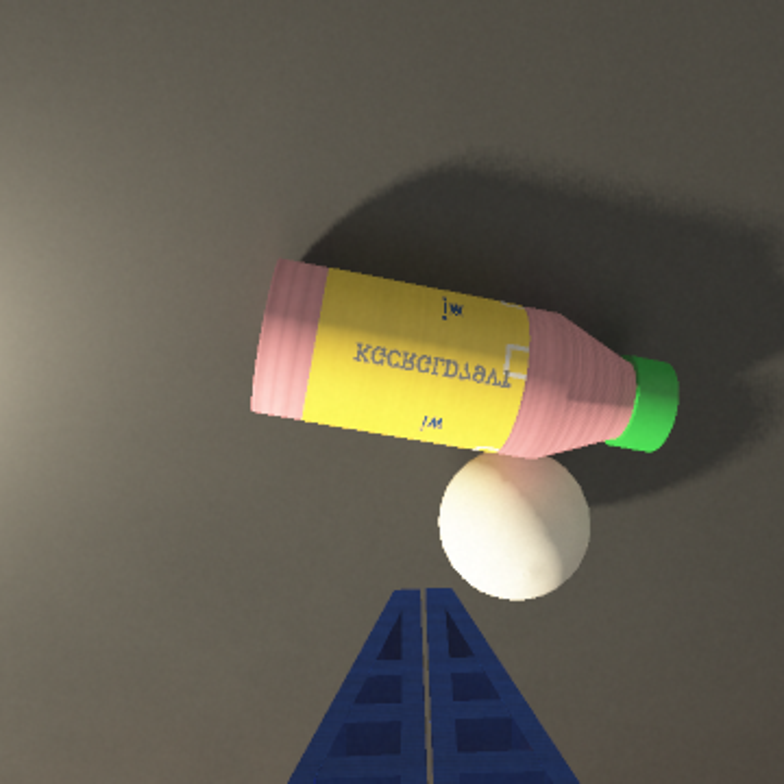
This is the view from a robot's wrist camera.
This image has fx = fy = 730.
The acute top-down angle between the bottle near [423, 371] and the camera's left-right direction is 12 degrees.
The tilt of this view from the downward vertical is 29 degrees.
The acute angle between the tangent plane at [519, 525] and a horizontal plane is 37 degrees.
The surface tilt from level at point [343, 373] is 9 degrees.
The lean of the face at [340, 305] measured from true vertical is 33 degrees.
